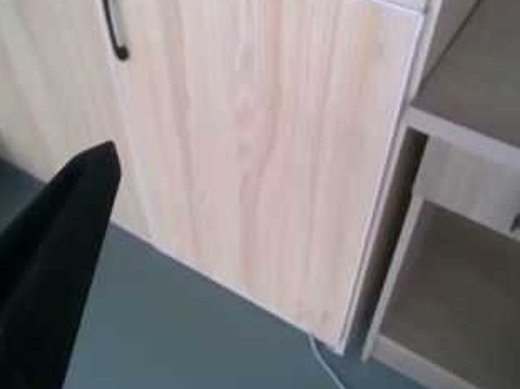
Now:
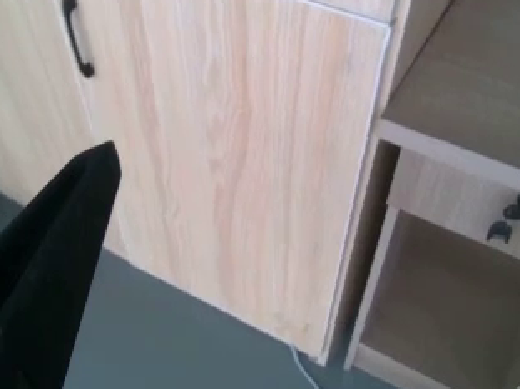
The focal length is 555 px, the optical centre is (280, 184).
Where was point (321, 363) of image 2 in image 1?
[339, 352]
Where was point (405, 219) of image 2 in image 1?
[429, 208]
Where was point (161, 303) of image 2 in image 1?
[182, 287]
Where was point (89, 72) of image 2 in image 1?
[123, 55]
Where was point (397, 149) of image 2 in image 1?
[424, 137]
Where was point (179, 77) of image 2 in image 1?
[212, 62]
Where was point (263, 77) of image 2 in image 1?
[295, 63]
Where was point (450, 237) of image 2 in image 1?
[472, 233]
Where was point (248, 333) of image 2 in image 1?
[267, 319]
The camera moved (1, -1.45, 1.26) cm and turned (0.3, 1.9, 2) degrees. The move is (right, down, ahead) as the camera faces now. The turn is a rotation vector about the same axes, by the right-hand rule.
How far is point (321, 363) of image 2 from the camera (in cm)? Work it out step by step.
In image 1: (339, 352)
Lens distortion: small
With the camera's turn undone = (339, 352) rotated by (-0.3, -1.9, -2) degrees = (326, 353)
Disparity in y = 353 − 363 = -10 px
Pixels from centre = 353 − 184 = 169 px
Depth = (focal length × move down − pixels from centre × move ahead) ÷ disparity = (555 × (-1.45) − 169 × 1.26) ÷ (-10) = (-804.75 − 212.94) ÷ (-10) = -1017.69 ÷ (-10) = 101.8 cm
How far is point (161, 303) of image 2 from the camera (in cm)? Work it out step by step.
In image 1: (182, 287)
Lens distortion: small
With the camera's turn undone = (182, 287) rotated by (-0.3, -1.9, -2) degrees = (167, 294)
Disparity in y = 294 − 303 = -9 px, too small to triangulate
Depth by eye ≈ 112.1 cm
